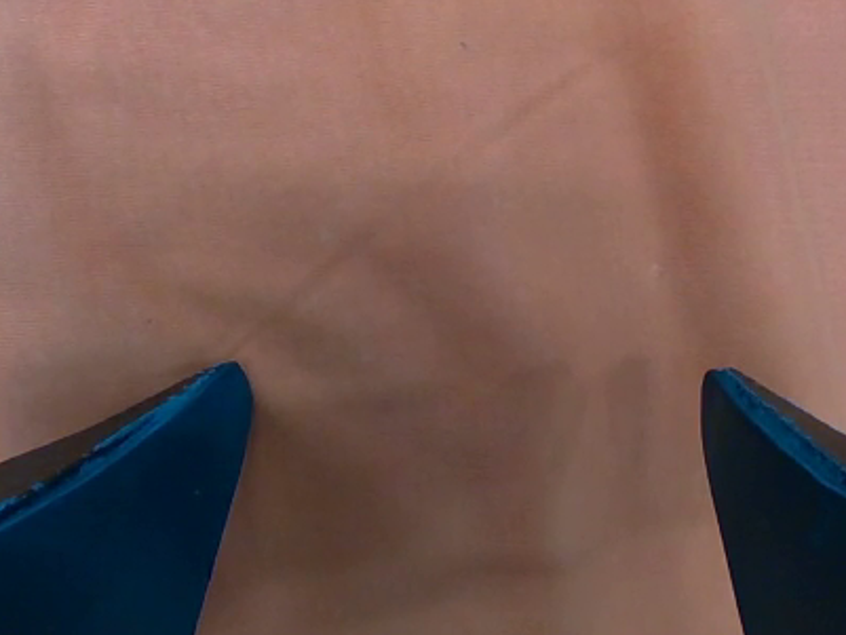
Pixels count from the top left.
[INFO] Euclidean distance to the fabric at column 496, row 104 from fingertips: 5.7 cm
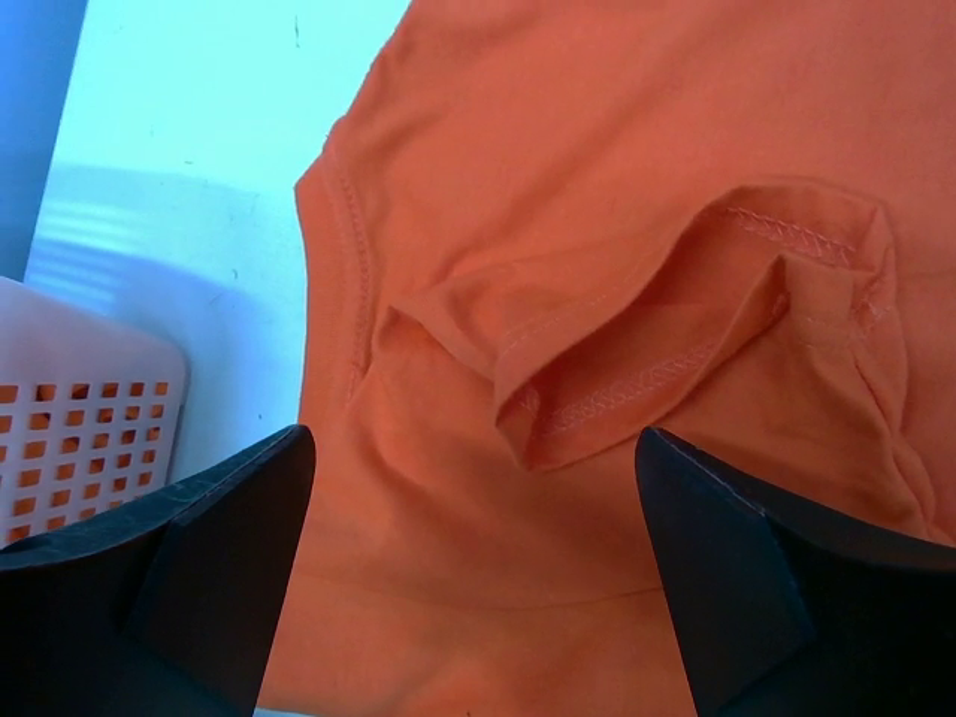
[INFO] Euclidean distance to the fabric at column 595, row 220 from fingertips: 8.6 cm
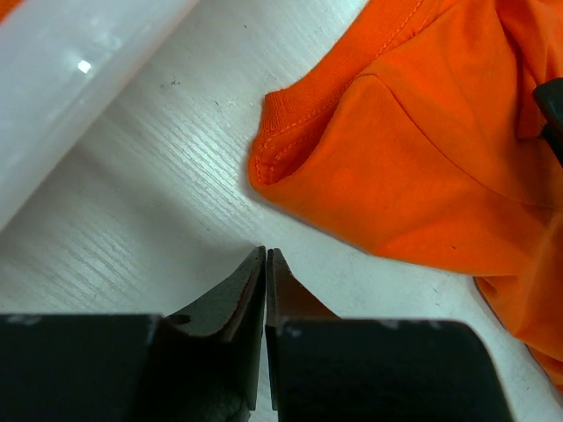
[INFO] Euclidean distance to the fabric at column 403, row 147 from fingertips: 8.7 cm
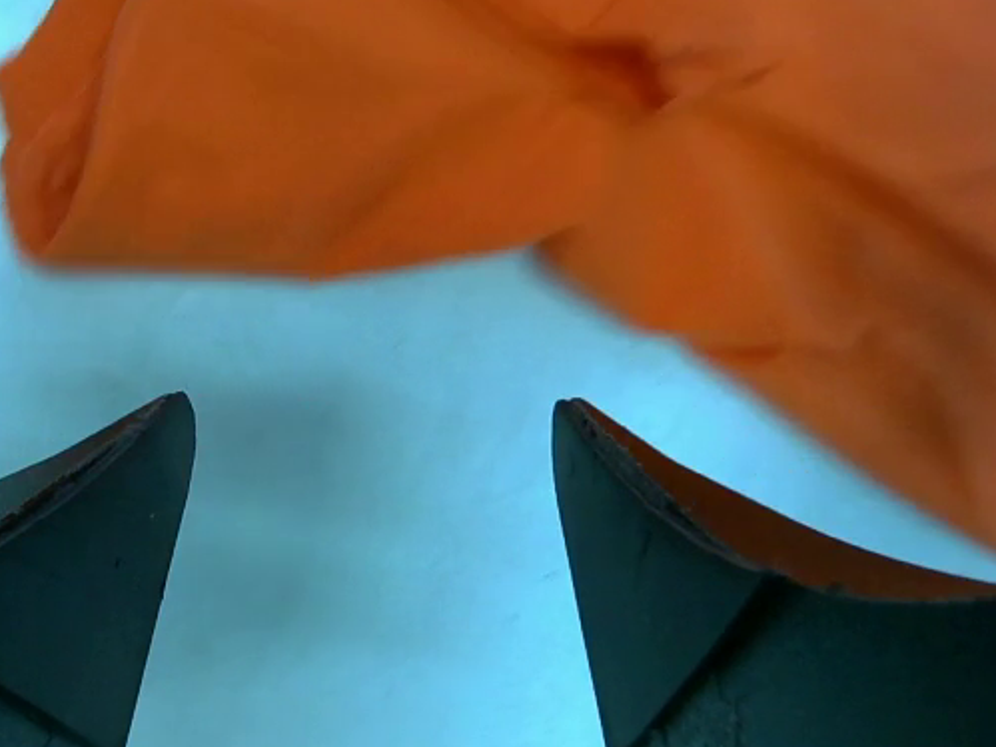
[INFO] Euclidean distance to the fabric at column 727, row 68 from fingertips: 20.7 cm
